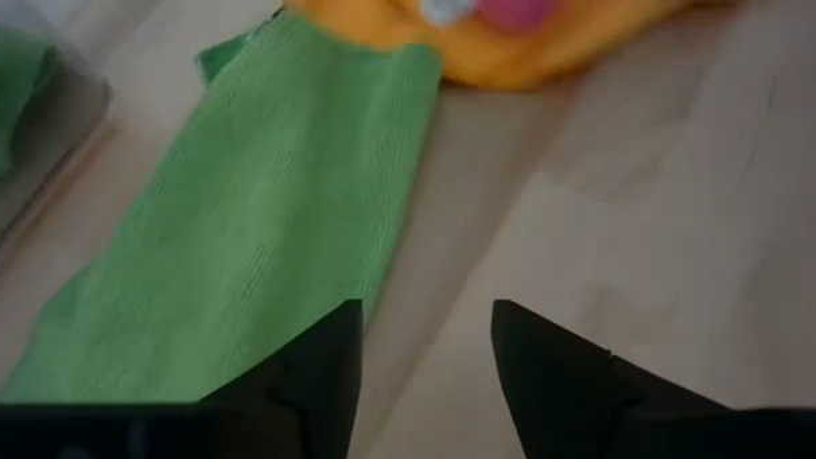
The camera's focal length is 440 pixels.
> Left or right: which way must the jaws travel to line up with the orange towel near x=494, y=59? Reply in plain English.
The orange towel near x=494, y=59 lies to the gripper's right.
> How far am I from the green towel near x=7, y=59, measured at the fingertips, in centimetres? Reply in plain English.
Measured at the fingertips, my distance to the green towel near x=7, y=59 is 29.4 cm.
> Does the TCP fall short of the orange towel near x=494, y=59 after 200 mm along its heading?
no
